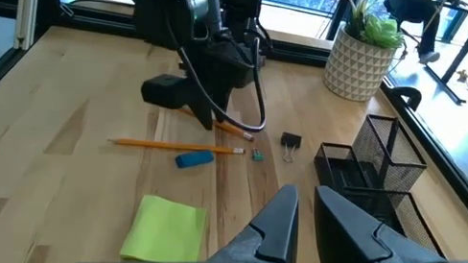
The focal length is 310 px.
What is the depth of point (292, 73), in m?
0.701
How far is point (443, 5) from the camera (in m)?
2.434
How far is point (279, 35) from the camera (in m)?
0.827
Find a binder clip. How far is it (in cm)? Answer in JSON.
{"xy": [290, 139], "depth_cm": 50.8}
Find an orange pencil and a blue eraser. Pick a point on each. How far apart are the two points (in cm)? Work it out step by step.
Orange pencil: pixel (124, 140), depth ≈ 42.3 cm
Blue eraser: pixel (192, 158), depth ≈ 42.6 cm
Difference across the image ≈ 9.6 cm
Depth difference = 42.6 − 42.3 = 0.3 cm
Straight-line distance = √(difference across the image² + depth difference²) = √(9.6² + 0.3²) = 9.6 cm
